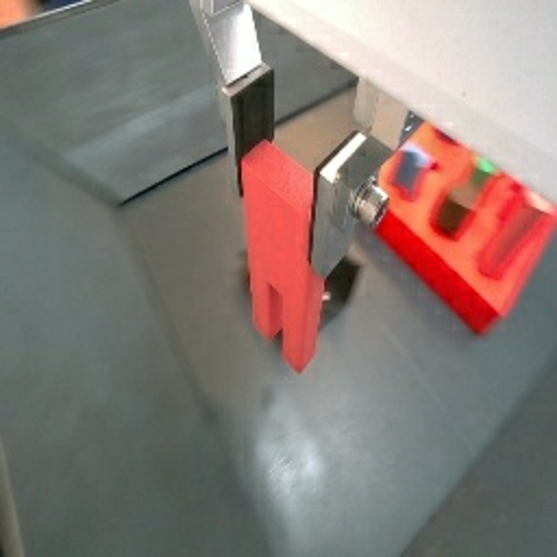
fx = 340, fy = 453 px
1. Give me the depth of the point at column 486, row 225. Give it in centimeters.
48.8
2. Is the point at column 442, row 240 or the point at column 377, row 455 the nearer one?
point at column 377, row 455
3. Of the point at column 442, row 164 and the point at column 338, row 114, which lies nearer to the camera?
point at column 442, row 164
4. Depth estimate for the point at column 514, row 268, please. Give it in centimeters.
45.7
